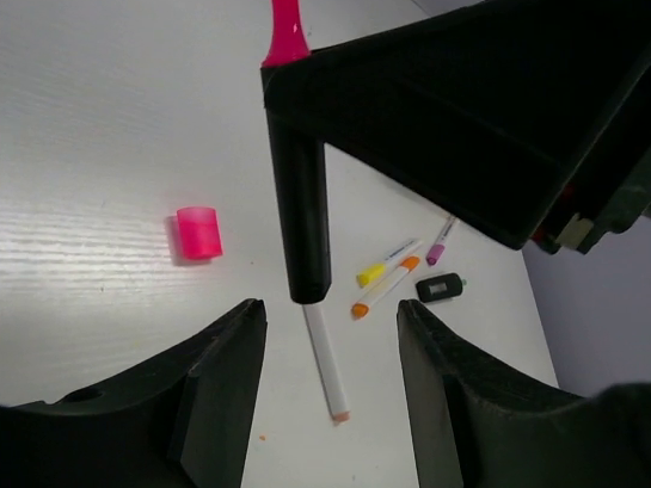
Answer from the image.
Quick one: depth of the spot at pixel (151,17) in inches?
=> 12.9
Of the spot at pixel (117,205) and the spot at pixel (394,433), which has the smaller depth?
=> spot at pixel (117,205)
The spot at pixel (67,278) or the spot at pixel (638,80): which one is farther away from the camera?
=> spot at pixel (67,278)
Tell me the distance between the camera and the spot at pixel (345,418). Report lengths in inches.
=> 13.5
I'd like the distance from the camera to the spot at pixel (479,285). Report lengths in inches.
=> 23.5
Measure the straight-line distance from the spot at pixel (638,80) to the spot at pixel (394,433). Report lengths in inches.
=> 13.6
